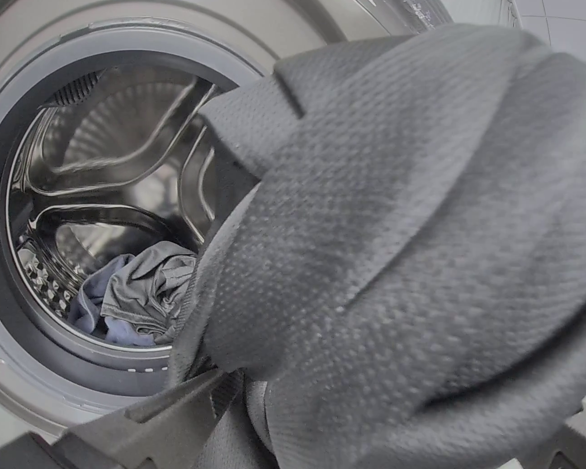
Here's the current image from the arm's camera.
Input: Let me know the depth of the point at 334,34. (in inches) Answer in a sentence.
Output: The camera sees the point at 334,34 at a depth of 6.2 inches.
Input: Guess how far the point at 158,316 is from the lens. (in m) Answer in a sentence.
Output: The point at 158,316 is at a depth of 0.307 meters.
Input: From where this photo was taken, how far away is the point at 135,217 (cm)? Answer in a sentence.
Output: The camera is separated from the point at 135,217 by 39.3 centimeters.
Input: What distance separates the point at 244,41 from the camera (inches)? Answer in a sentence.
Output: The z-distance from the camera to the point at 244,41 is 5.6 inches.
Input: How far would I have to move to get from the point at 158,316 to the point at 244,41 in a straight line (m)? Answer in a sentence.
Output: Measured point to point, the point at 158,316 and the point at 244,41 are 0.332 meters apart.
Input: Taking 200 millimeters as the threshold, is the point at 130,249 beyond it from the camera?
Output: yep
